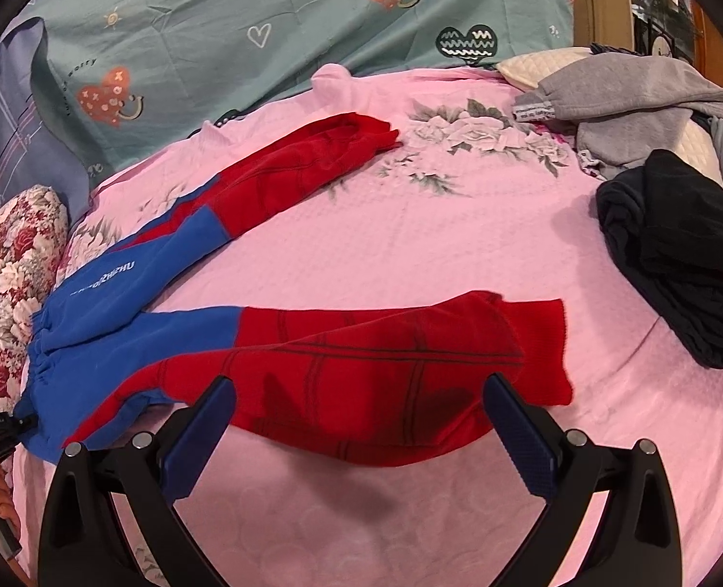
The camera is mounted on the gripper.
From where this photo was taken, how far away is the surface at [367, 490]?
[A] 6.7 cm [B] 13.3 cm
B
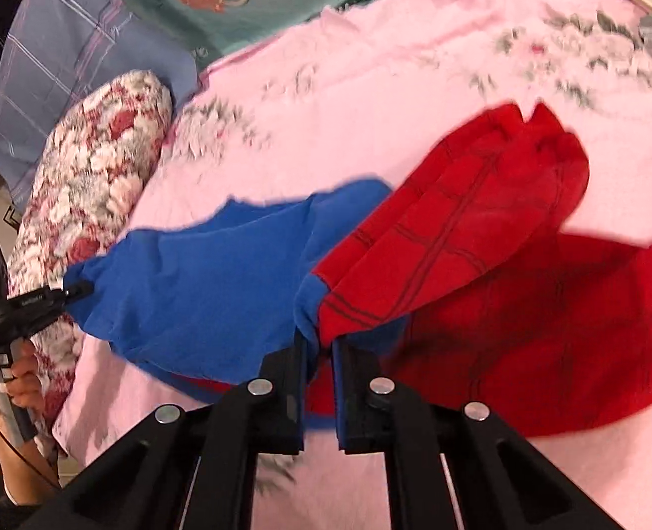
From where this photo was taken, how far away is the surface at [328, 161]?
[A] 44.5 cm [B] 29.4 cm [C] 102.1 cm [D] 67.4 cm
B
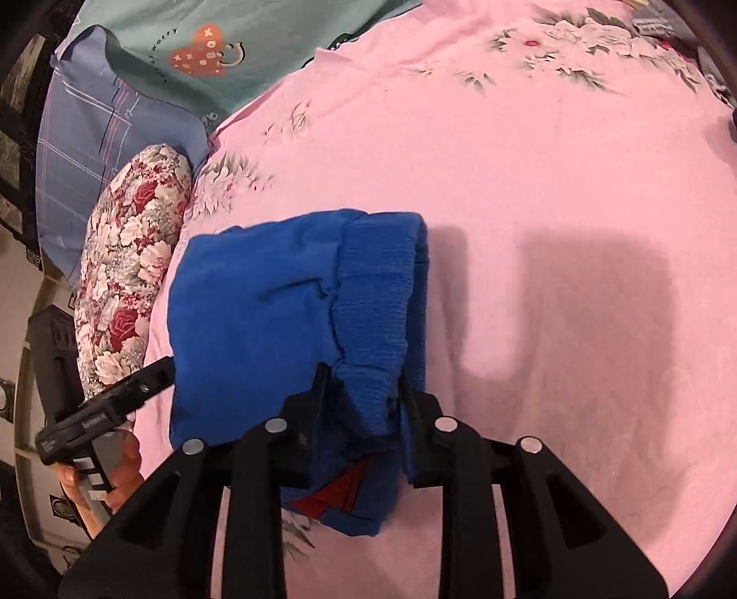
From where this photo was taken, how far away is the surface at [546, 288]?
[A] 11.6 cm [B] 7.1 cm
A
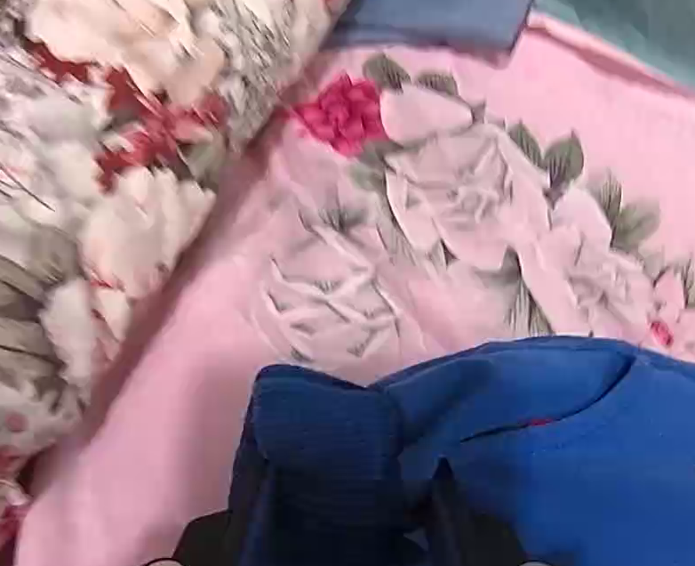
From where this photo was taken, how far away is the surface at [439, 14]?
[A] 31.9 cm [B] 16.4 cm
A
